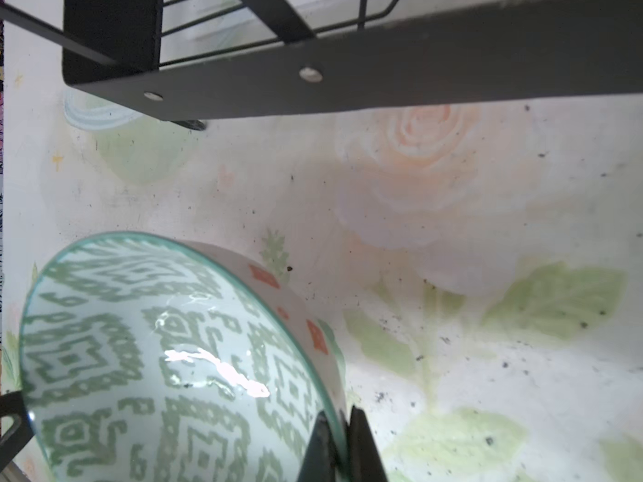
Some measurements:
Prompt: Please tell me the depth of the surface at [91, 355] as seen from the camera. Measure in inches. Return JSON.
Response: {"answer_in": 5.9}

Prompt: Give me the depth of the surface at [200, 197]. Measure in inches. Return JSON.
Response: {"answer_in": 9.0}

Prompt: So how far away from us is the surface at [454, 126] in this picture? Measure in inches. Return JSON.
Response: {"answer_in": 5.5}

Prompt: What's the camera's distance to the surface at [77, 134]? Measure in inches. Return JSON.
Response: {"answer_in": 12.6}

